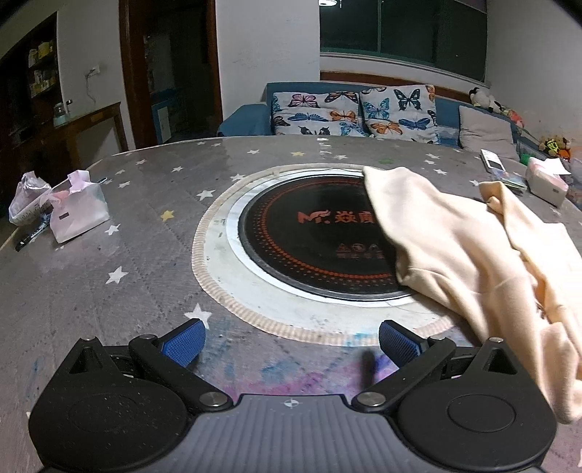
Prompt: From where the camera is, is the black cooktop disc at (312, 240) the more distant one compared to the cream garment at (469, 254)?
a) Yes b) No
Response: a

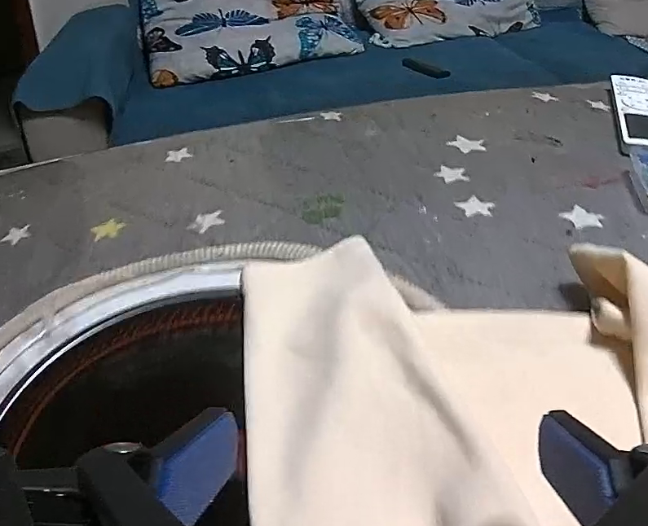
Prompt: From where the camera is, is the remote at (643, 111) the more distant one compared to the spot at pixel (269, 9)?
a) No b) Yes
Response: a

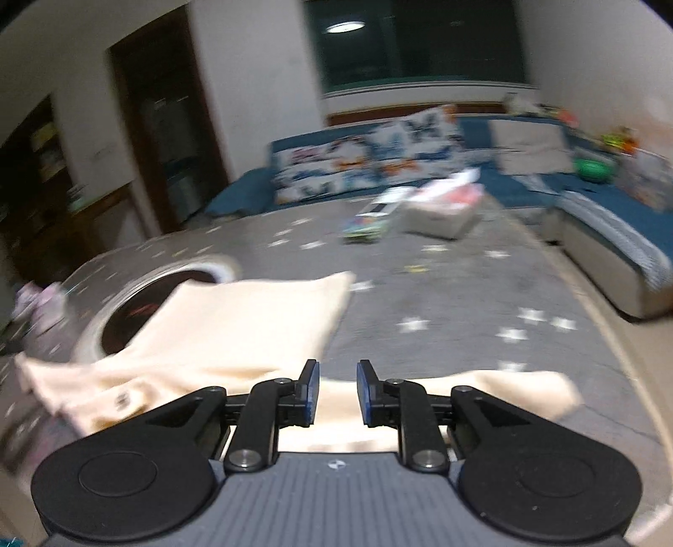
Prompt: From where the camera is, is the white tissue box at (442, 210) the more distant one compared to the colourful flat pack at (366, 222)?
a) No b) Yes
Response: a

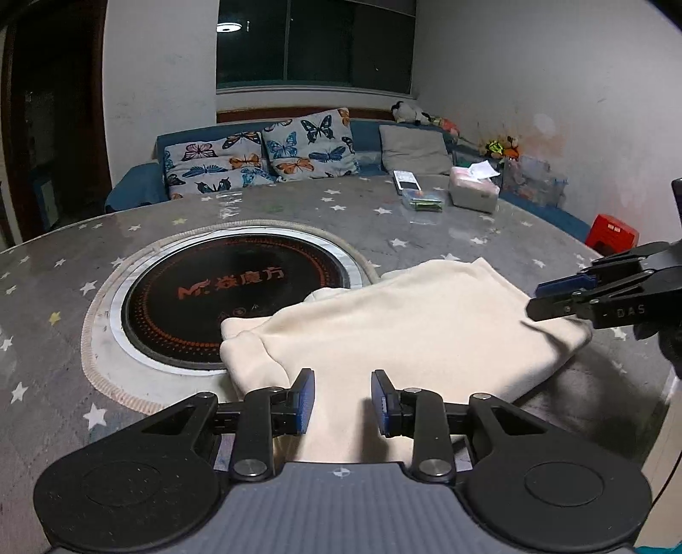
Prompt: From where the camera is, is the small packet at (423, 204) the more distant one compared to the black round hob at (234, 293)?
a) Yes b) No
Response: a

